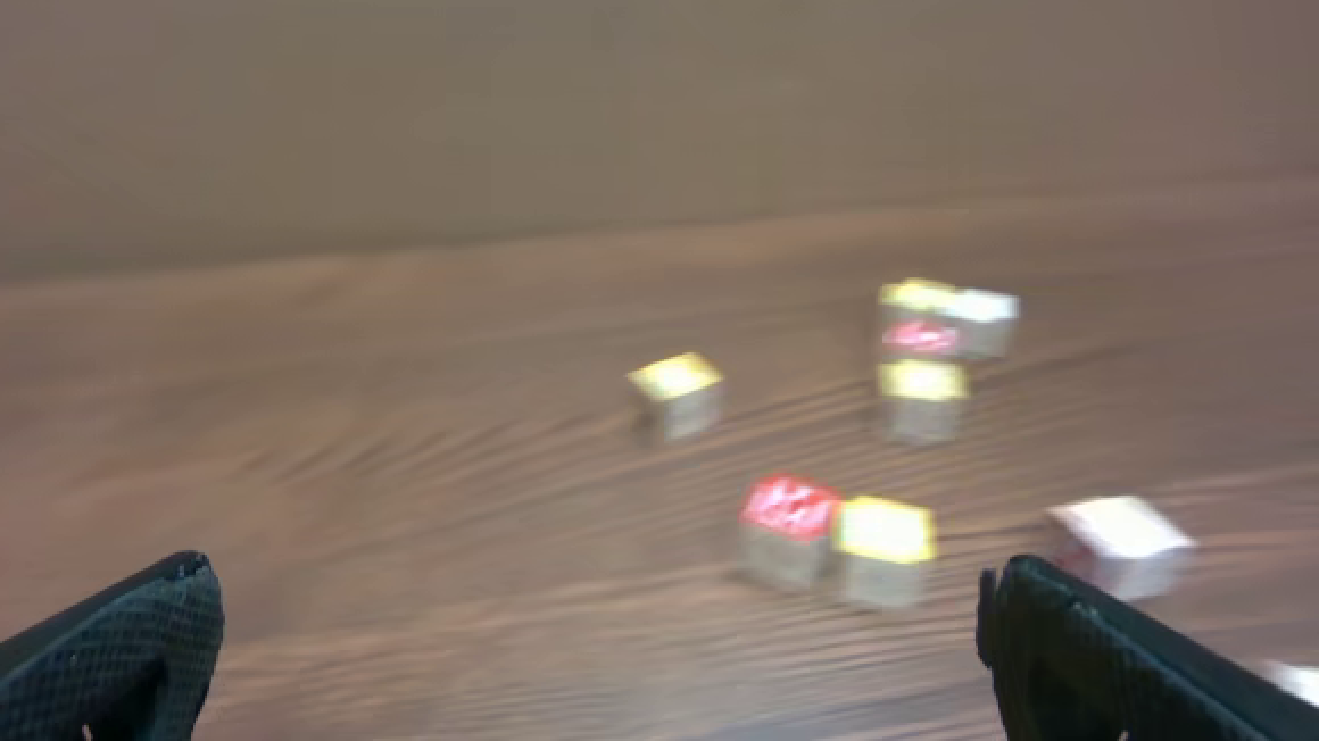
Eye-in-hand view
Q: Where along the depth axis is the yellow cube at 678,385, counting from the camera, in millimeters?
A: 386 mm.
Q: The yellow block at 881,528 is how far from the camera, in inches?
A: 11.7 in.
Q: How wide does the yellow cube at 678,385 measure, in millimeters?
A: 41 mm.
